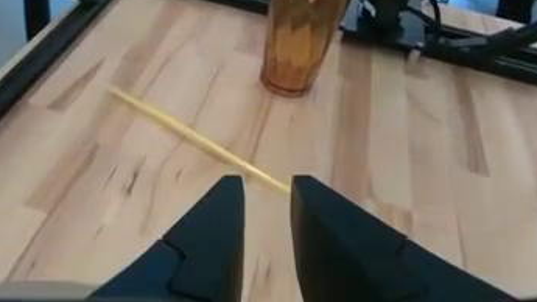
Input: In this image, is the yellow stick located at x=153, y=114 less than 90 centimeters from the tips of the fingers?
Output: Yes
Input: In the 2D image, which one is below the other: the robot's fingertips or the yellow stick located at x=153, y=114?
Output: The robot's fingertips
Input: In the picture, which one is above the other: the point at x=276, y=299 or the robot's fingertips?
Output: The robot's fingertips
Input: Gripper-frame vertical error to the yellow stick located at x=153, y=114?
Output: 12.4 centimeters down
